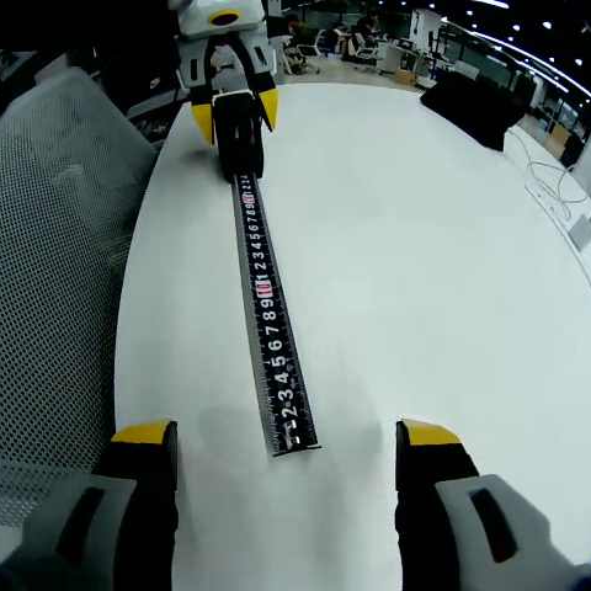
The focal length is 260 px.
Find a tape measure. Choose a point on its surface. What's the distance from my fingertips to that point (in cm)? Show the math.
Where the fingertips would meet: at (285, 422), depth: about 12.5 cm
Tape measure: at (283, 399), depth: about 13.6 cm
Forward = object depth - fingertip depth = 13.6 - 12.5 = 1.1 cm
Right of the fingertips: about -0.1 cm
Down from the fingertips: about -0.9 cm
Distance = sqrt(forward^2 + right^2 + down^2) = sqrt(1.1^2 + (-0.1)^2 + (-0.9)^2) = 1.4 cm
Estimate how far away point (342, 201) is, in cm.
22.7
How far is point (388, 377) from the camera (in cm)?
14.9
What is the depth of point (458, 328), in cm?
16.0
